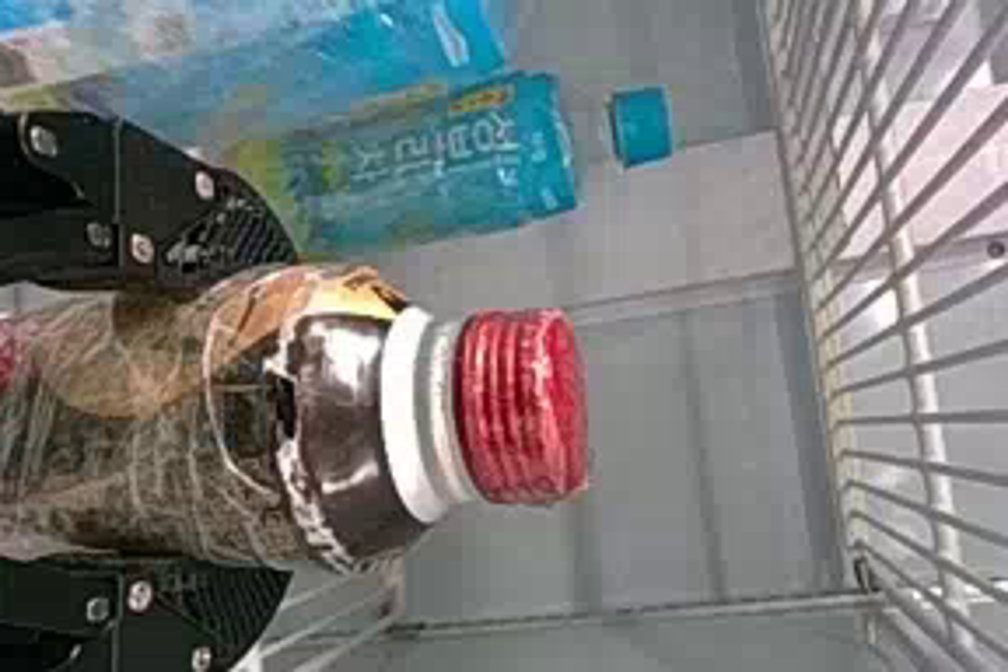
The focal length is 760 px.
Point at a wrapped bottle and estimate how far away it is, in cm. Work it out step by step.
Pixel: (124, 421)
Endpoints: (245, 564), (258, 267)
Apparent span = √((258 - 245)² + (564 - 267)²) = 297 px
Actual span ≈ 5.6 cm
Distance = focal length × actual span / apparent span = 760 × 5.6 / 297 = 14.3 cm
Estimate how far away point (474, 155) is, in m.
0.317
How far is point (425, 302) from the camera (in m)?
0.494
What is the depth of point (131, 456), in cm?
13.6
